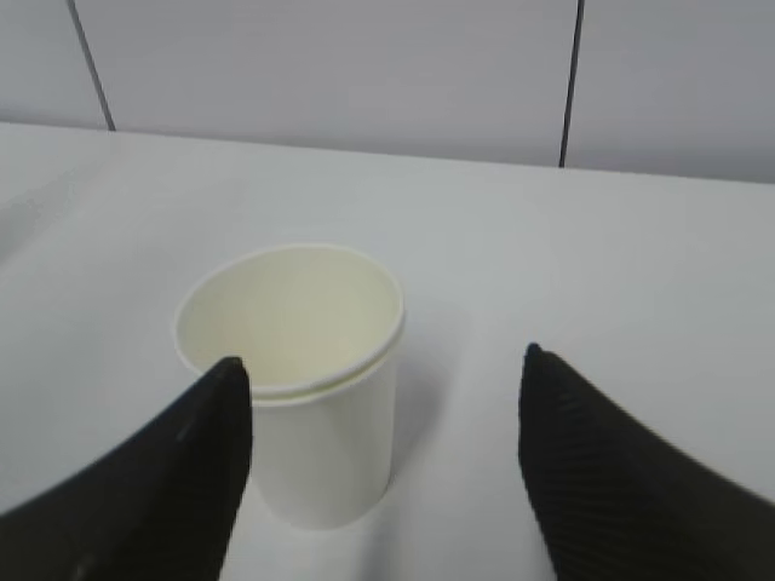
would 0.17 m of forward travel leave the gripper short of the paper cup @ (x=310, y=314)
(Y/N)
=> N
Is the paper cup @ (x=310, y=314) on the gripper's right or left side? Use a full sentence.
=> To grasp the paper cup @ (x=310, y=314), the jaws have to slide left.
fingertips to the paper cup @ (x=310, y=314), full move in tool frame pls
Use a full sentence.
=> The fingertips will meet the paper cup @ (x=310, y=314) after a gripper-frame move of 0.028 m left, 0.044 m down and 0.114 m forward.
